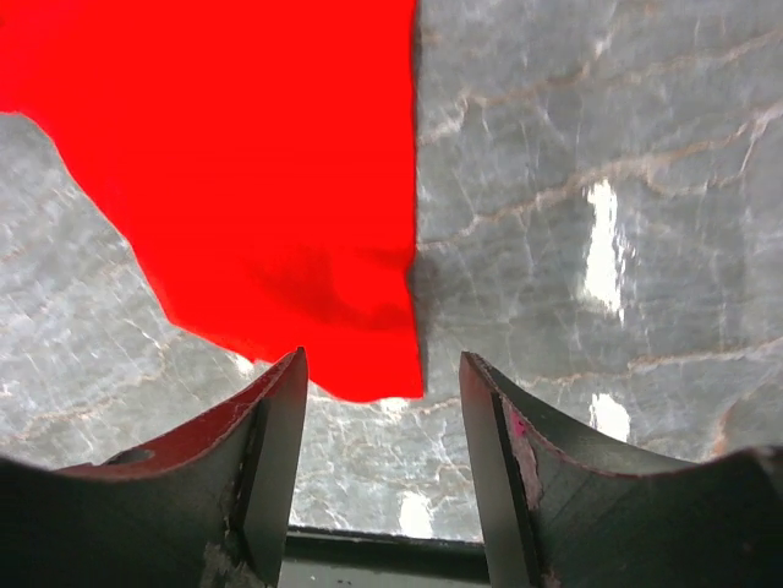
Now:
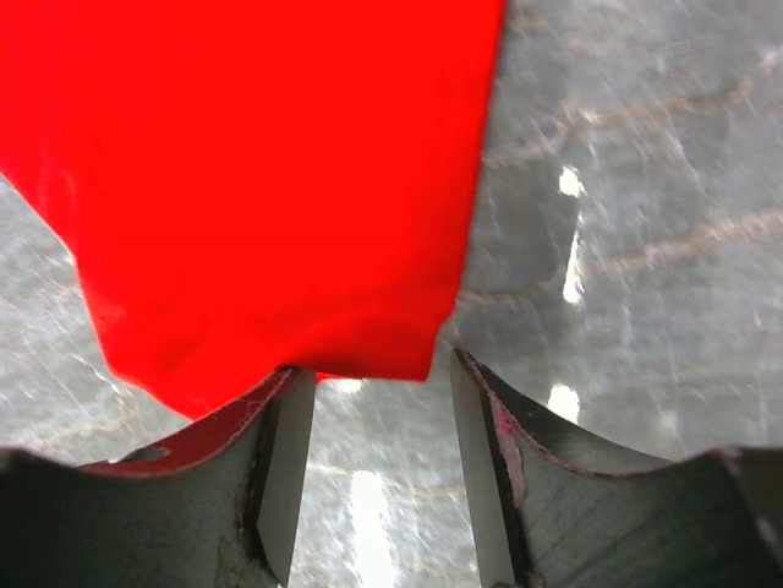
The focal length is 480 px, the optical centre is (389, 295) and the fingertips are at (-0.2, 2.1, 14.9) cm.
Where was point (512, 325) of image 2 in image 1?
[443, 266]
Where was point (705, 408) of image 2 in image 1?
[598, 321]
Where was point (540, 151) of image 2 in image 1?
[448, 129]
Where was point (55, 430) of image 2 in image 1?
[114, 383]
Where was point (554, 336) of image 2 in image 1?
[476, 271]
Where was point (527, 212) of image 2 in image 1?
[445, 177]
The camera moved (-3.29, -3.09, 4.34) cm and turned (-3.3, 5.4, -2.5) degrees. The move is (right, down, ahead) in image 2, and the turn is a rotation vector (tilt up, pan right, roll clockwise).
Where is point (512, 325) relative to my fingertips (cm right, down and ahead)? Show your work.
Match in image 1: (443, 266)
Lens distortion: small
Corrected for the turn = (443, 266) rotated by (3.3, -5.4, 2.5) degrees = (400, 240)
Shift in x = 400 − 512 = -112 px
Pixels from centre = 400 − 389 = 11 px
Depth = (focal length × move right − pixels from centre × move ahead) ÷ shift = (480 × (-3.29) − 11 × 4.34) ÷ (-112) = (-1579.2 − 47.74) ÷ (-112) = -1626.94 ÷ (-112) = 14.5 cm
Right of the camera = (x − centre x) × depth ÷ focal length = (512 − 389) × 14.5 ÷ 480 = 3.7 cm
Down from the camera = (y − centre y) × depth ÷ focal length = (325 − 295) × 14.5 ÷ 480 = 0.9 cm
Offset = (right, down, depth) − fingertips = (3.7, 0.9, 14.5) − (-0.2, 2.1, 14.9) = (3.9, -1.2, -0.4) cm
Would closing now pinch that exact spot? maybe
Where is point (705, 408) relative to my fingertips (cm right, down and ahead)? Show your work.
Match in image 1: (598, 321)
Lens distortion: small
Corrected for the turn = (598, 321) rotated by (3.3, -5.4, 2.5) degrees = (545, 301)
Shift in x = 545 − 705 = -160 px
Pixels from centre = 545 − 389 = 156 px
Depth = (focal length × move right − pixels from centre × move ahead) ÷ shift = (480 × (-3.29) − 156 × 4.34) ÷ (-160) = (-1579.2 − 677.04) ÷ (-160) = -2256.24 ÷ (-160) = 14.1 cm
Right of the camera = (x − centre x) × depth ÷ focal length = (705 − 389) × 14.1 ÷ 480 = 9.3 cm
Down from the camera = (y − centre y) × depth ÷ focal length = (408 − 295) × 14.1 ÷ 480 = 3.3 cm
Offset = (right, down, depth) − fingertips = (9.3, 3.3, 14.1) − (-0.2, 2.1, 14.9) = (9.5, 1.2, -0.8) cm
Would closing now pinch that exact spot? no
